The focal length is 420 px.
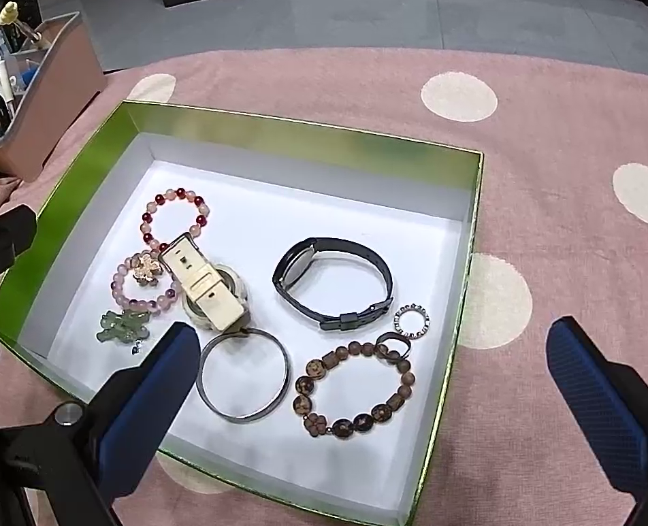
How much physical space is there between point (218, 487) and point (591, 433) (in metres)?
0.217

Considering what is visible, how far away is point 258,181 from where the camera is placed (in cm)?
32.6

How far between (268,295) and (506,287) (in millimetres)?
160

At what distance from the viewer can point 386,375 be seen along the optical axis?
24.5cm

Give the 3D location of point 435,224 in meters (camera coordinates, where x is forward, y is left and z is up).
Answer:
(0.290, -0.079, 0.027)

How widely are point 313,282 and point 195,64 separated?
297 mm

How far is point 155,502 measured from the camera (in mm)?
221

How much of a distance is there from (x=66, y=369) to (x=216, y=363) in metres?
0.127

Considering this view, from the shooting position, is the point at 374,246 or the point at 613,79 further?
the point at 613,79

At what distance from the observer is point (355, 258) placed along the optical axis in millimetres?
286

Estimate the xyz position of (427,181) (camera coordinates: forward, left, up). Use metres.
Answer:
(0.262, -0.066, 0.052)

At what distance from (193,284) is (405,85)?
27.5cm

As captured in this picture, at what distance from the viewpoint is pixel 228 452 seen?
9.16 inches

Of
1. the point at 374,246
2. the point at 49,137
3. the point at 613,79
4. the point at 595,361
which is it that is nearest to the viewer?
the point at 595,361

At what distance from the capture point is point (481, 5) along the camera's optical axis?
1.215 metres

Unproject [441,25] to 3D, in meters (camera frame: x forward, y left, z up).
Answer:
(1.167, -0.371, 0.769)

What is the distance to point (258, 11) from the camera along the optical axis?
4.297 ft

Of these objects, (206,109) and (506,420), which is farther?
(206,109)

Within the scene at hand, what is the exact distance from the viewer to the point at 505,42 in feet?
3.619

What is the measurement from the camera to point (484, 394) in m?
0.233

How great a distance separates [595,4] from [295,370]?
1.839 metres

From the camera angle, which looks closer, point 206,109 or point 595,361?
point 595,361

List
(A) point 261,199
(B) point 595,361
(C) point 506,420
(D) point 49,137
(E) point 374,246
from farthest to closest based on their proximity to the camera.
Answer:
1. (D) point 49,137
2. (A) point 261,199
3. (E) point 374,246
4. (C) point 506,420
5. (B) point 595,361
